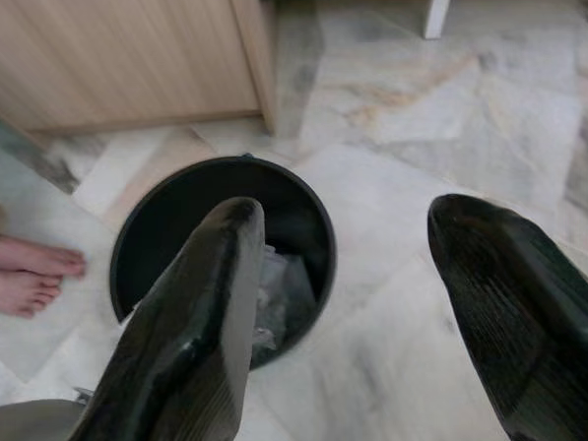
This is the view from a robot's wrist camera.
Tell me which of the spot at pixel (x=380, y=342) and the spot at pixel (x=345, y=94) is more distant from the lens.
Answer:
the spot at pixel (x=345, y=94)
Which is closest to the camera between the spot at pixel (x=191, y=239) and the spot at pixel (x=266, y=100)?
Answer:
the spot at pixel (x=191, y=239)
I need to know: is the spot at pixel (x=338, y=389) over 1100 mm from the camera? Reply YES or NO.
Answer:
NO
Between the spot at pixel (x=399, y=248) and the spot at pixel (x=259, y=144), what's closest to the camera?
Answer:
the spot at pixel (x=399, y=248)
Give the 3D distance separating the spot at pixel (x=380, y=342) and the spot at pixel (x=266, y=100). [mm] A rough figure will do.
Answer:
around 509 mm
